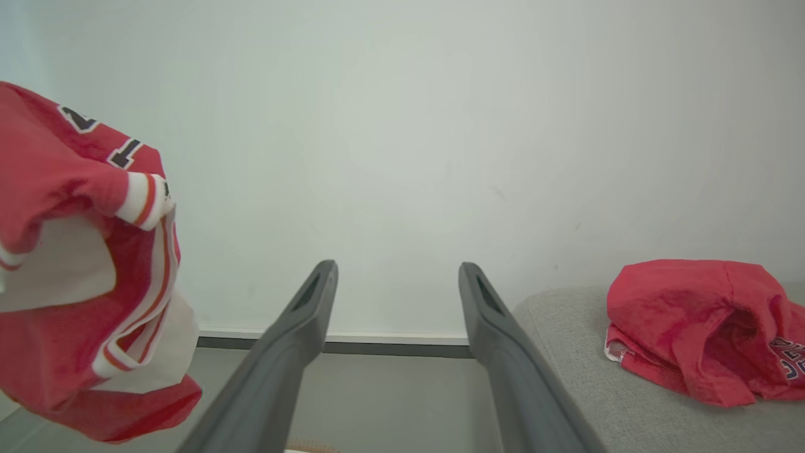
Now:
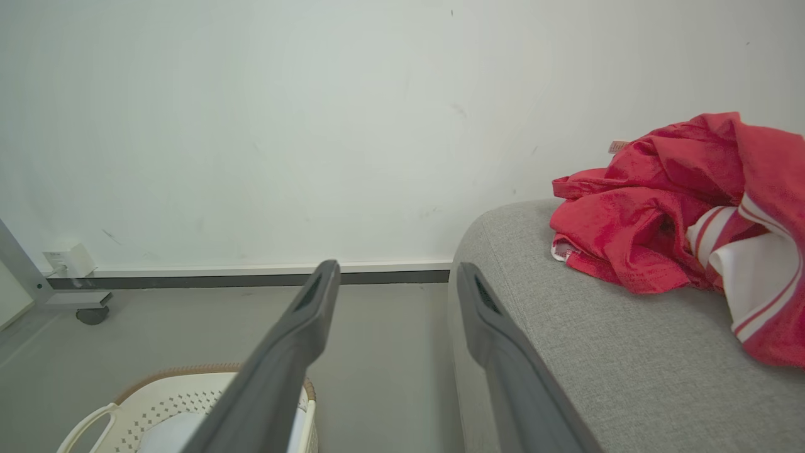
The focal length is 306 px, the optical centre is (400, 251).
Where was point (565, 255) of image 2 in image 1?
[618, 355]
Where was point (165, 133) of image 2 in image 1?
[234, 209]
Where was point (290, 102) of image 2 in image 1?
[346, 187]
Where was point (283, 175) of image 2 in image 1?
[332, 249]
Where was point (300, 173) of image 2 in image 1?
[348, 248]
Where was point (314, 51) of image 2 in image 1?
[370, 146]
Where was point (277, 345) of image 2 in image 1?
on the gripper
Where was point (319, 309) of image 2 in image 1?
on the gripper
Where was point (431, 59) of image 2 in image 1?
[474, 153]
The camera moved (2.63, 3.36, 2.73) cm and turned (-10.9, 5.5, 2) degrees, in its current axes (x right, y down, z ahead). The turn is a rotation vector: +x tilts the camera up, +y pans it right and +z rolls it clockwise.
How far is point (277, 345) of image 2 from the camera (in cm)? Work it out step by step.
In image 1: it moves with the camera, so can't triangulate
Estimated depth ≈ 7.2 cm
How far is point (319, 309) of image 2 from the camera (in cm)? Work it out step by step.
In image 1: it moves with the camera, so can't triangulate
Estimated depth ≈ 8.5 cm
